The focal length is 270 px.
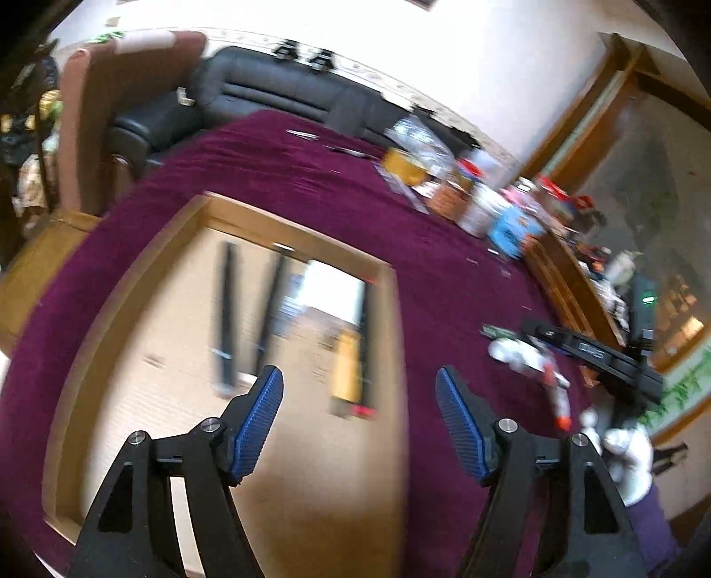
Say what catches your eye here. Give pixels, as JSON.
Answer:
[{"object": "purple sleeve", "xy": [651, 529]}, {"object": "white glove", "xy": [631, 463]}]

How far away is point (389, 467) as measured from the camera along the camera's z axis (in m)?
0.154

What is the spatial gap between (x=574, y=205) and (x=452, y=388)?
1.558 meters

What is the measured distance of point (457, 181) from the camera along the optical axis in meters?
0.486

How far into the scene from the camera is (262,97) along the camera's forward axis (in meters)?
1.052

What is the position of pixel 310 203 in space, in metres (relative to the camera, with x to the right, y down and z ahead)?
(-0.063, -0.131, 0.351)

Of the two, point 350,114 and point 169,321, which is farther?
point 350,114

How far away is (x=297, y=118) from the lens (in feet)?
1.887

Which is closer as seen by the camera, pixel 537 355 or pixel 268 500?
pixel 268 500

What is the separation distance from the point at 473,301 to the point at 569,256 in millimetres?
1053

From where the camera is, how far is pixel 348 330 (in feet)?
0.779

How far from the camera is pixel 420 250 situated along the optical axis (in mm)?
406

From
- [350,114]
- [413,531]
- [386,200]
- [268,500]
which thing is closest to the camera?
[268,500]

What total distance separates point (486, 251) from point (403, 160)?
277 millimetres

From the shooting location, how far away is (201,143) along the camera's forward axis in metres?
0.322

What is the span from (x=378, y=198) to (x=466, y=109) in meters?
1.520

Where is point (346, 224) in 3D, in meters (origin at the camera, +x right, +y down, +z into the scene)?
(-0.014, -0.102, 0.358)

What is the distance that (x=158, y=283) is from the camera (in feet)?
0.592
